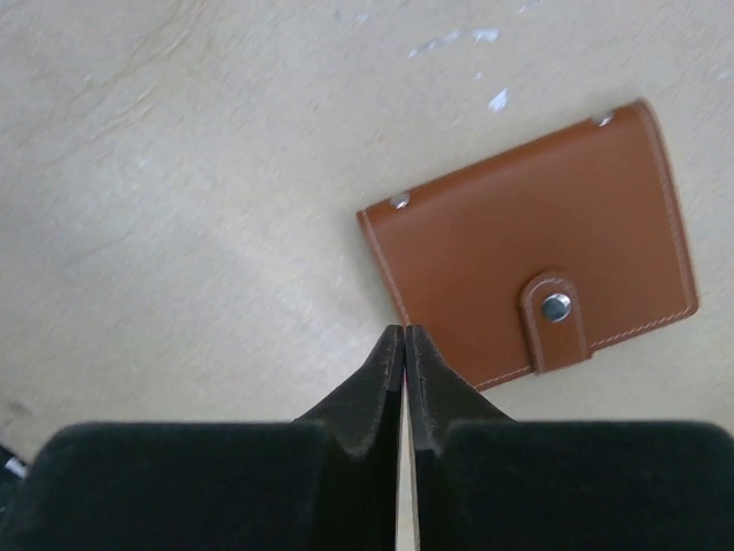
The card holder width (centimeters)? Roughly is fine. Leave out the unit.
10

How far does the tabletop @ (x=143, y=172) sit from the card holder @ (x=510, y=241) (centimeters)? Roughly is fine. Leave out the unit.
13

